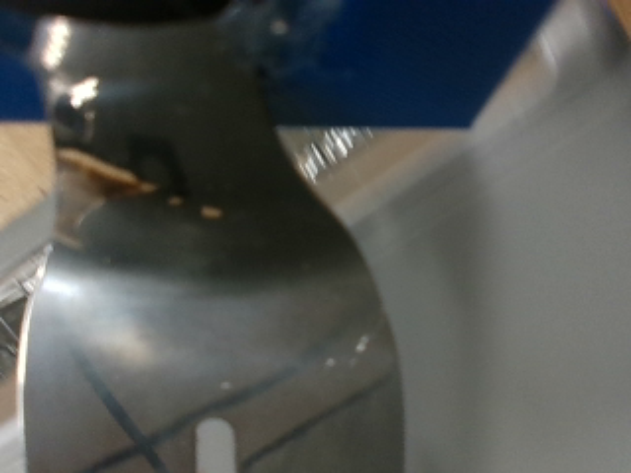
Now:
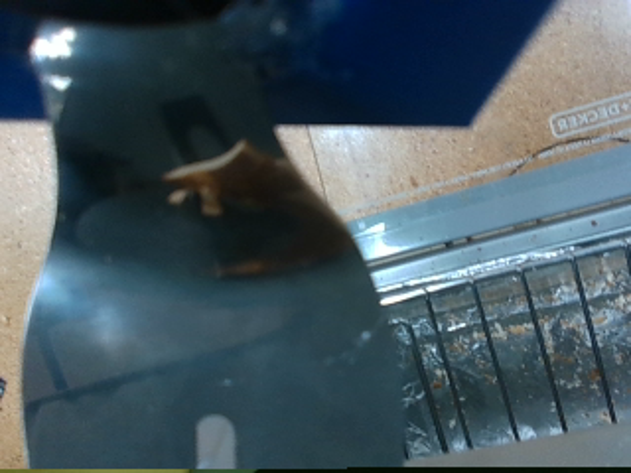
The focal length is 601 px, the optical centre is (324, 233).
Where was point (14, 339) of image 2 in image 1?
out of view
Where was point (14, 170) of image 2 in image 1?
out of view
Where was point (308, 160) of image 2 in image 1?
out of view
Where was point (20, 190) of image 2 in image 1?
out of view
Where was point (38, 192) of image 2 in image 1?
out of view
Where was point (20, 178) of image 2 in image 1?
out of view
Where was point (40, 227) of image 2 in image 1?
out of view
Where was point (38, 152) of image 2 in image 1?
out of view
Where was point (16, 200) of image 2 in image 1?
out of view
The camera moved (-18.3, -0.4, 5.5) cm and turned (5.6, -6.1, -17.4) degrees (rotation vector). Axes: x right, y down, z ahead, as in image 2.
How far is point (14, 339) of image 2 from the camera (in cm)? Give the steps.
Match in image 1: out of view, so can't triangulate
Depth ≈ 43.5 cm
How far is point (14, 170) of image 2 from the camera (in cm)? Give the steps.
Match in image 1: out of view, so can't triangulate
Depth ≈ 41.5 cm
